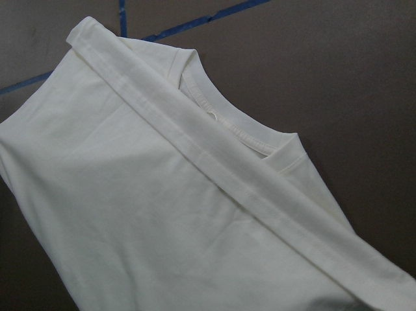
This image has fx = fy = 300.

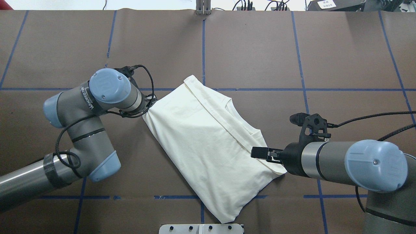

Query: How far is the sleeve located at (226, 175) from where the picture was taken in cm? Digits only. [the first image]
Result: 32.0
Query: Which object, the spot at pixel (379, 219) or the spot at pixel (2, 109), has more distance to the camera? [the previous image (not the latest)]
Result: spot at pixel (2, 109)
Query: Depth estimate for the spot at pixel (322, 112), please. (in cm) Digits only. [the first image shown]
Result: 30.1
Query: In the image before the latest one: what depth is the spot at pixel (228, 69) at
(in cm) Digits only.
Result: 34.7
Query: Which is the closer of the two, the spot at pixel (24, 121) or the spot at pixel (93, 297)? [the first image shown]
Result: spot at pixel (93, 297)
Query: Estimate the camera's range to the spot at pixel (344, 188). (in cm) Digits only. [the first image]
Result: 28.2
